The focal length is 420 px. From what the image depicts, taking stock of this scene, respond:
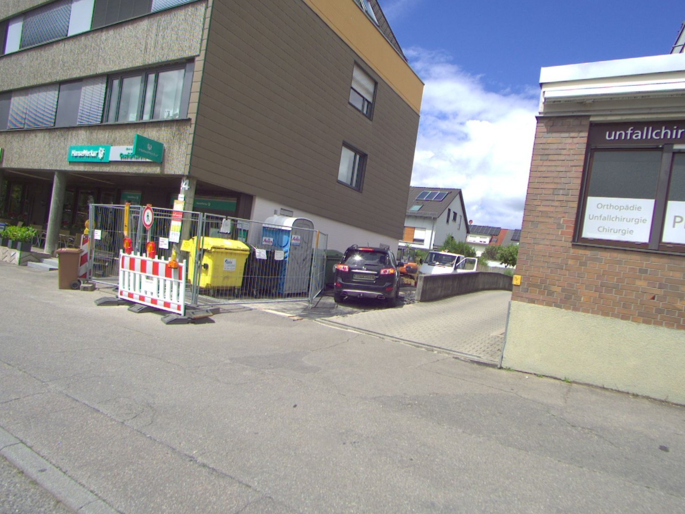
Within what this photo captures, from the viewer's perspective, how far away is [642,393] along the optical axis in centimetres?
555

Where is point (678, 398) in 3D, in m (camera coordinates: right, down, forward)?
(4.43, 1.80, 5.35)

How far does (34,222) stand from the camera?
20235 millimetres

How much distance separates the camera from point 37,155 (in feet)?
51.8

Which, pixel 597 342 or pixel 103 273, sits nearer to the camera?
pixel 597 342

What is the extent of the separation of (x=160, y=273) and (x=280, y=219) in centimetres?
514

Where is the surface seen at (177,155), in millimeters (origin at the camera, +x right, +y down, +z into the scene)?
(-4337, -2554, 11370)

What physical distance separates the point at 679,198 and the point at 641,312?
161 cm

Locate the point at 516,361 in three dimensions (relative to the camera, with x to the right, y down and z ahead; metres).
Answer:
(2.73, 1.58, 6.47)

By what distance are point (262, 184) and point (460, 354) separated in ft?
27.6

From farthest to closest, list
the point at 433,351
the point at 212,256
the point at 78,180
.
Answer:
the point at 78,180 → the point at 212,256 → the point at 433,351

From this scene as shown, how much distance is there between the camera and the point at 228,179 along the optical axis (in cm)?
1219

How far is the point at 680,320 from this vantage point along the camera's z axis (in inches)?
213

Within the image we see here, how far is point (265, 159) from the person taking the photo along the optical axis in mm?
13301

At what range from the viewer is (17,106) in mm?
17313

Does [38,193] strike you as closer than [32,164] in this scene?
No

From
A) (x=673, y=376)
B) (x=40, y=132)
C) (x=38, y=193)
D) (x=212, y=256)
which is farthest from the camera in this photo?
(x=38, y=193)

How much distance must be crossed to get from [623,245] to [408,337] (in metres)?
4.05

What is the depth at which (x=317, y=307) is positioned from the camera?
454 inches

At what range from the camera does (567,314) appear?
20.2ft

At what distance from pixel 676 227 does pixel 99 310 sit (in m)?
9.86

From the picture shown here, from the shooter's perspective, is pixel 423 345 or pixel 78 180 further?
pixel 78 180

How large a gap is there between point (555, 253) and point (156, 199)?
13.4 m
